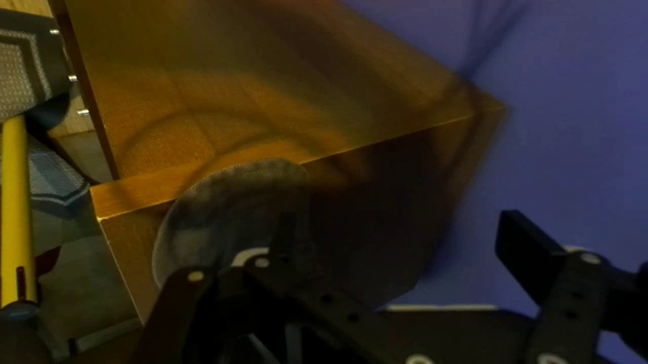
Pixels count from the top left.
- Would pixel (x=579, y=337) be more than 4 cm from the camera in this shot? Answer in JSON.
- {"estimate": true}
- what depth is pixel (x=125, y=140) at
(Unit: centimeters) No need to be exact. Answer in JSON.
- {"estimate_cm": 28}
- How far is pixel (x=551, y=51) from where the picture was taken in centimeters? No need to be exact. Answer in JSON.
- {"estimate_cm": 37}
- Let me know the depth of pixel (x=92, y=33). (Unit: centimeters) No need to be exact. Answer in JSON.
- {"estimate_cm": 41}
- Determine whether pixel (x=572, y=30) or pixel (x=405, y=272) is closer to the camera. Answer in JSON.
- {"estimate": "pixel (x=572, y=30)"}
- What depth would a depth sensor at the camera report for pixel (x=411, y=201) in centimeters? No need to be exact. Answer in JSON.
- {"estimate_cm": 43}
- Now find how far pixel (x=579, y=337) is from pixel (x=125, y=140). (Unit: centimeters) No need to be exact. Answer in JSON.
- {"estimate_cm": 30}
